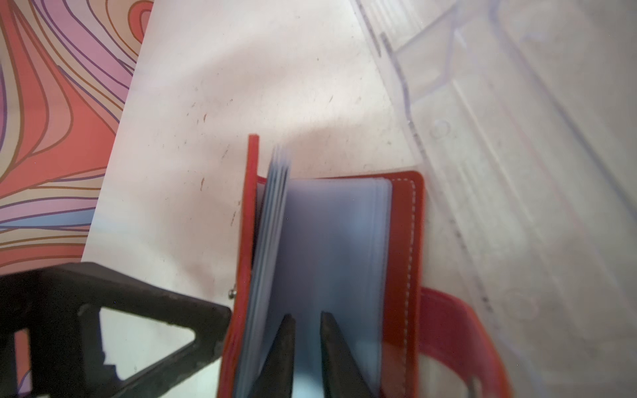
Report the depth value at pixel x=176, y=372. Report lengths in inches.
Estimated at 3.4 inches.
Report the depth value at pixel x=314, y=311. Report lengths in inches.
Estimated at 3.8 inches.
Report the depth value at pixel x=198, y=332. Report lengths in inches.
Estimated at 3.4 inches.
Report the depth value at pixel x=104, y=136. Report lengths in inches.
Estimated at 16.3 inches.
Report the depth value at pixel x=80, y=222. Report lengths in inches.
Estimated at 15.7 inches.
Report the depth value at pixel x=228, y=62. Report lengths in inches.
Estimated at 8.1 inches.
What's the distance from my viewpoint to pixel x=258, y=337, in inches?
Looks like 3.2 inches.
